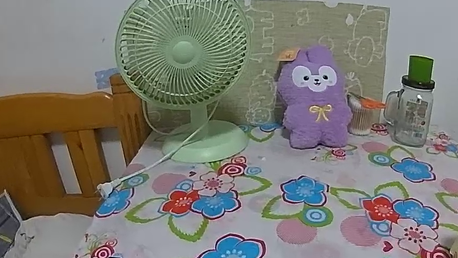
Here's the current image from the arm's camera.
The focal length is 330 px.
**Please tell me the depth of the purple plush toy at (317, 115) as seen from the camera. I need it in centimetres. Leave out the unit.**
61.7

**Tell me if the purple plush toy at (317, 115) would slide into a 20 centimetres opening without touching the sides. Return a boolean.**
true

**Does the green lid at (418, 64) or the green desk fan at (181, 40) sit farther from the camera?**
green lid

